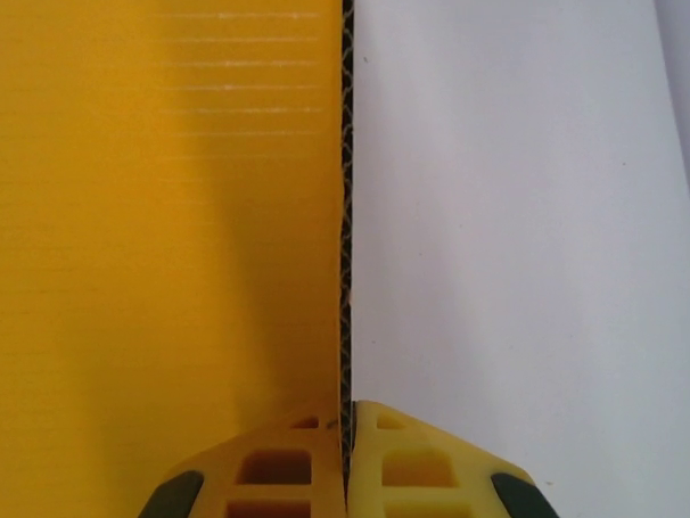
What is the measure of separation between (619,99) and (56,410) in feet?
1.253

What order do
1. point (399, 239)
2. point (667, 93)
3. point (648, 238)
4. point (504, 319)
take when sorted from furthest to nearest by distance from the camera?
point (667, 93) → point (648, 238) → point (504, 319) → point (399, 239)

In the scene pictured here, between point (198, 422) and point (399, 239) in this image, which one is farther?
point (399, 239)

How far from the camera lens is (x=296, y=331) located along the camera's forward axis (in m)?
0.115

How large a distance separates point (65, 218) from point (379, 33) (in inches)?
6.10

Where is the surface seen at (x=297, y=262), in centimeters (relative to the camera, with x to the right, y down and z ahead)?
(-1.2, 0.1, 11.4)

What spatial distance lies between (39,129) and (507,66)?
23.4 cm

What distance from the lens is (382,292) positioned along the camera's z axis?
191mm

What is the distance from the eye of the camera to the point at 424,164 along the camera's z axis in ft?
0.690

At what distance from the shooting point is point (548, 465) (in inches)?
9.72

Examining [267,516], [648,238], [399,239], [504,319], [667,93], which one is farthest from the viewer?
[667,93]

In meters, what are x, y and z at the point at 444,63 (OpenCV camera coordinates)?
(0.050, -0.099, 0.223)

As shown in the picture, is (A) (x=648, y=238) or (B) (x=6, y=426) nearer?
(B) (x=6, y=426)

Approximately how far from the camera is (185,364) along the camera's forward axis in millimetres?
113

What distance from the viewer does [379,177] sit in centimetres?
19.5

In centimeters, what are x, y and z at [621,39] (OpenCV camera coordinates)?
(20.9, -16.7, 33.2)

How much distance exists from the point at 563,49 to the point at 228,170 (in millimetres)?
269

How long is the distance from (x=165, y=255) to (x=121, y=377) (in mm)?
33

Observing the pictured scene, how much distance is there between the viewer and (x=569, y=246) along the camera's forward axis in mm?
274

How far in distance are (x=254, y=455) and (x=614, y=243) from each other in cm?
31.1

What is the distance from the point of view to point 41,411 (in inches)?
4.33

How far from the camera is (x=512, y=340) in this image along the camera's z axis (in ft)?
0.778

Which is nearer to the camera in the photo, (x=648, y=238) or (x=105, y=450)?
(x=105, y=450)
